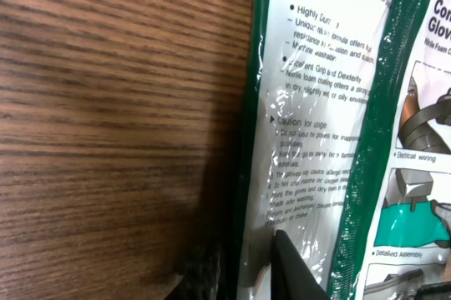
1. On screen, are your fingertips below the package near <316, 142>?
Yes
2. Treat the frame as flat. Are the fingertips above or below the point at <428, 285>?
Above
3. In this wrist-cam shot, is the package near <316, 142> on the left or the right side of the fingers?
Right
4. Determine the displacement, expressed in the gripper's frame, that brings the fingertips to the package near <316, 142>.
26 mm to the right, 31 mm up, 22 mm forward
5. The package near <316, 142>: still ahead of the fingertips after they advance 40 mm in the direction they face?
No
